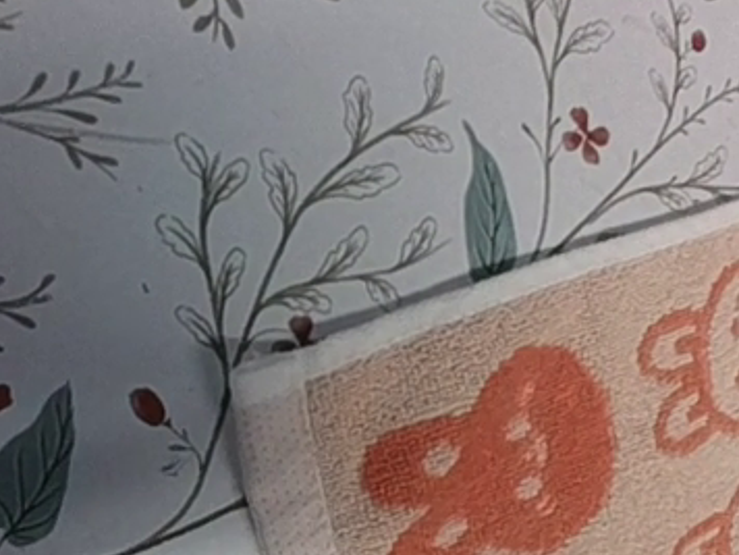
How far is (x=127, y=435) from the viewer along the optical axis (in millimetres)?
127

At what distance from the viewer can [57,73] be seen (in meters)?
0.125

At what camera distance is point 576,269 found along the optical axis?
0.533 ft

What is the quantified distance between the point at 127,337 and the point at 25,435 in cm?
2.7

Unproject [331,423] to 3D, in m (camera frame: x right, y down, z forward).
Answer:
(-0.008, 0.029, 0.140)

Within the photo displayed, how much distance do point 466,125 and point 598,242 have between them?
44 mm

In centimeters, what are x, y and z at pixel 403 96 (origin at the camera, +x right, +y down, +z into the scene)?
(0.8, -3.9, 15.0)

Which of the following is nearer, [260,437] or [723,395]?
[260,437]

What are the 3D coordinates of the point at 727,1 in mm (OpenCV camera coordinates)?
(112, -87, 192)

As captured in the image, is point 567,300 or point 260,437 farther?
point 567,300

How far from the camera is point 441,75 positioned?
154mm

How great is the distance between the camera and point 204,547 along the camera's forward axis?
131 mm

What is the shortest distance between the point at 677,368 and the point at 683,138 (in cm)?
6.2

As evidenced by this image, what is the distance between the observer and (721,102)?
0.613 feet

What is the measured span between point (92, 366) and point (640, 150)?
0.141m

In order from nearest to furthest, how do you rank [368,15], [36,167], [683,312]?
1. [36,167]
2. [368,15]
3. [683,312]

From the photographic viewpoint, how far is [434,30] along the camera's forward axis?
0.505 feet

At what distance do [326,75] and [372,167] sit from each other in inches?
0.85

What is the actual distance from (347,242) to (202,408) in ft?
0.145

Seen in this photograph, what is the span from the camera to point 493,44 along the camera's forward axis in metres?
0.159

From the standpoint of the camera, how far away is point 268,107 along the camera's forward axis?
0.140 metres

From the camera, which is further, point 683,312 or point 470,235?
point 683,312

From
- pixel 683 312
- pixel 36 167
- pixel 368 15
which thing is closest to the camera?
pixel 36 167
